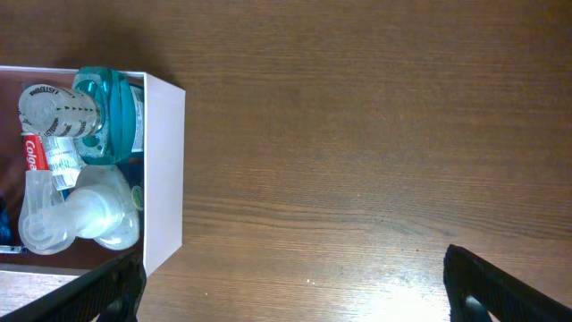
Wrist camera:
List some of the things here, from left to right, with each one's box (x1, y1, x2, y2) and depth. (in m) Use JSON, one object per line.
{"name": "white storage box", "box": [0, 66, 185, 275], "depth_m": 0.292}
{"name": "teal mouthwash bottle", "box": [19, 67, 144, 165], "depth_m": 0.214}
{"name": "red toothpaste tube", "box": [23, 134, 49, 170], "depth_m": 0.334}

